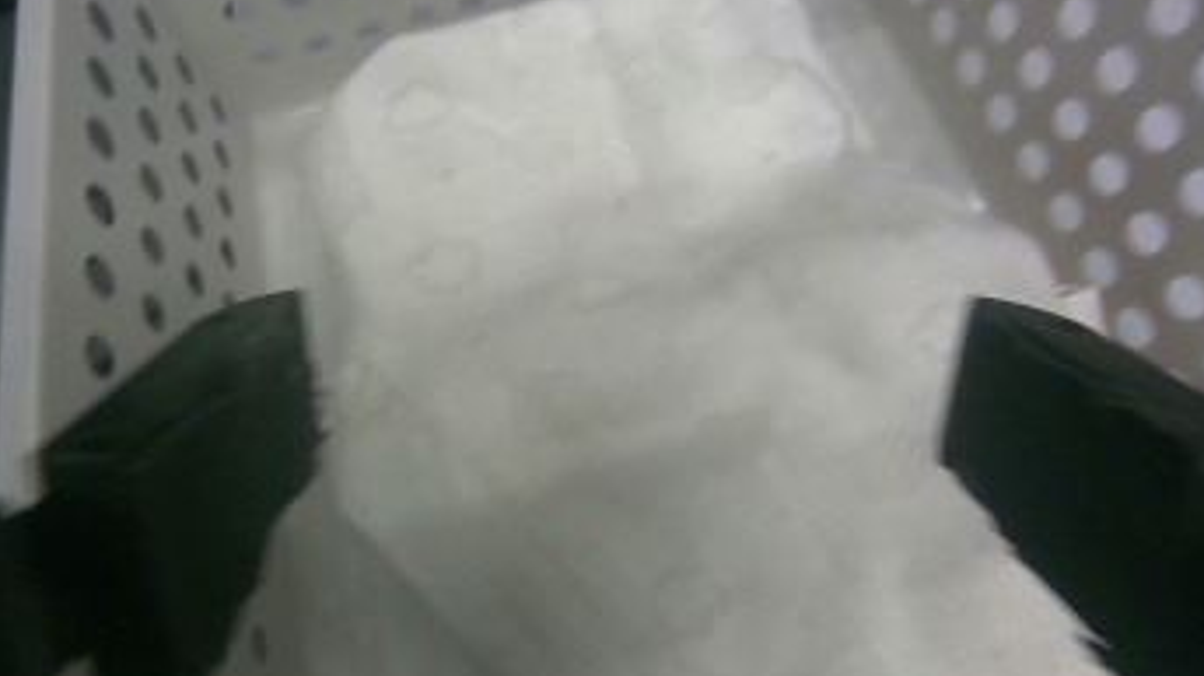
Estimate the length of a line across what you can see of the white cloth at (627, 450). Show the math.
True size ≈ 14.9 cm
Endpoints: (384, 545), (1053, 285)
Size in pixels = √((1053 - 384)² + (545 - 285)²) = 718 px
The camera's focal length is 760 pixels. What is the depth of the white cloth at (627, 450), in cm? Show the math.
Depth = focal length × true size / size in pixels = 760 × 14.9 / 718 = 15.8 cm
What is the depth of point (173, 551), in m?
0.06
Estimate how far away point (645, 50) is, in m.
0.20
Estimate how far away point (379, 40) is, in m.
0.21
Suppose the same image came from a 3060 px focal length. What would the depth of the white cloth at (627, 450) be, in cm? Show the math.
Depth = focal length × true size / size in pixels = 3060 × 14.9 / 718 = 63.5 cm
